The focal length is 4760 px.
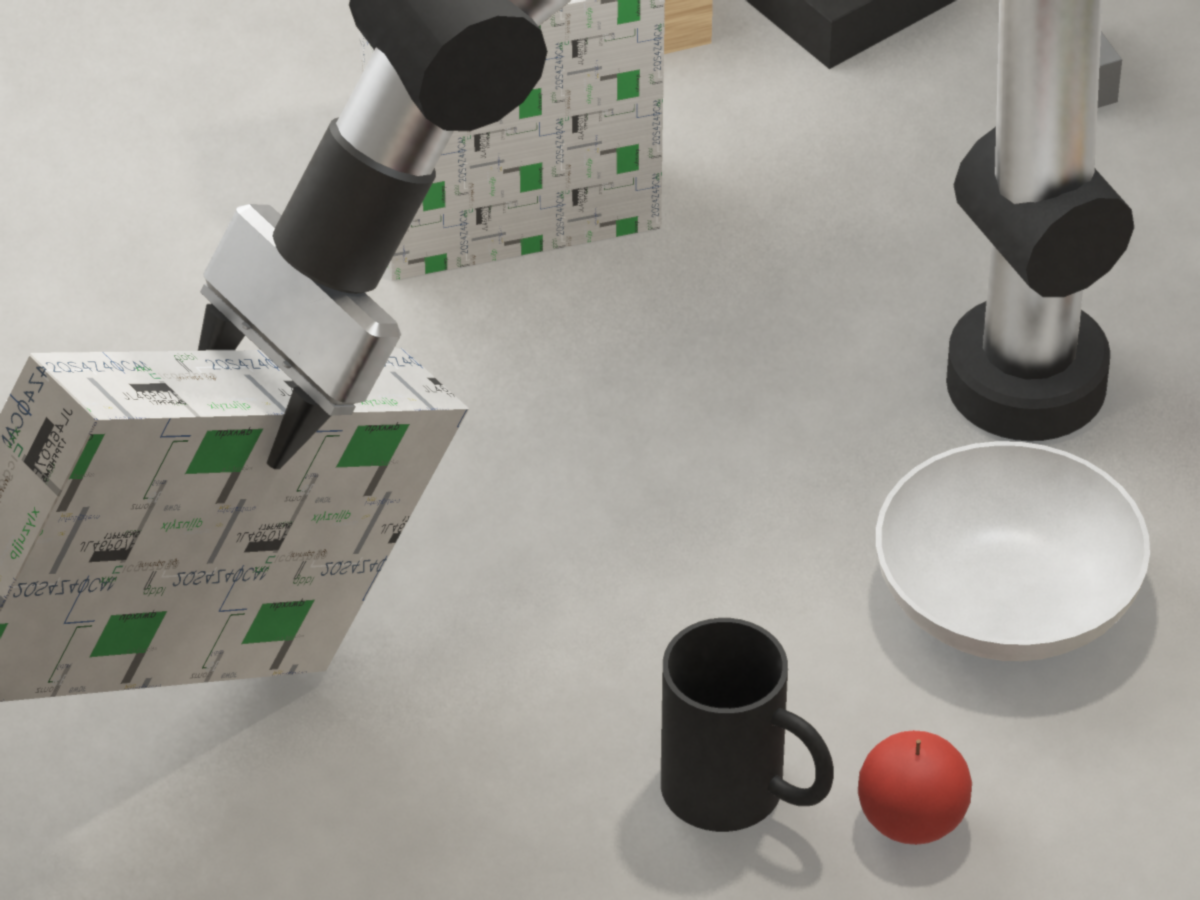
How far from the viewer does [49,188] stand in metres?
2.890

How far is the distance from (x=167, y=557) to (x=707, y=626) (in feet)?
0.964

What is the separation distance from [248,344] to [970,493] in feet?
1.441

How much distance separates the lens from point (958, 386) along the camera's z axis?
2.745m

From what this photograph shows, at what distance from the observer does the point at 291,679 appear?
2.622 metres

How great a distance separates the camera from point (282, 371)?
2.471 meters

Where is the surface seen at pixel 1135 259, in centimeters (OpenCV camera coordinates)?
(32.1, -11.4, 284.9)

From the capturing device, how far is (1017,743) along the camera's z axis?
2591mm

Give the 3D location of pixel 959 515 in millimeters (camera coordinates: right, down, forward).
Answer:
(203, 37, 2688)

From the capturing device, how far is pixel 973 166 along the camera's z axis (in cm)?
266.3

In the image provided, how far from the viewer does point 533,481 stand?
8.937 feet

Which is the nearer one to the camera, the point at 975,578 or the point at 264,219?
the point at 264,219

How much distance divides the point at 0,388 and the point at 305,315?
0.419 meters

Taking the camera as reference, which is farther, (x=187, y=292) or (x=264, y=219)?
(x=187, y=292)

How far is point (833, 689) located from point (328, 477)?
321 mm

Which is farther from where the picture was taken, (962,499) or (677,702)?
(962,499)

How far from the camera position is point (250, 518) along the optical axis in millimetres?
2465
